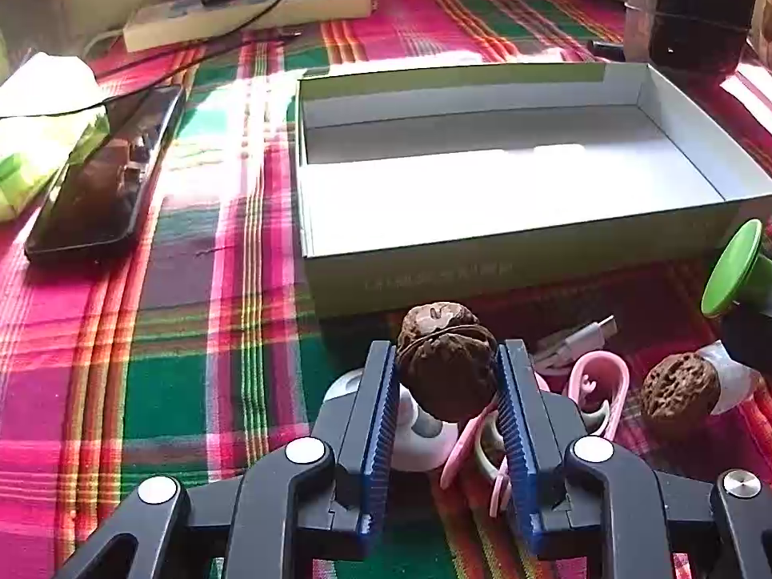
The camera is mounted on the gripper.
Ignore everything else; how wide is the brown walnut @ (x=447, y=359) in centimeters? 2.1 cm
Please tell me whether the open green-and-white box @ (x=527, y=239) or the phone @ (x=103, y=182) is farther from the camera. The phone
How far off is the brown walnut @ (x=447, y=359) from whoever took this picture in centimeters? 10.3 cm
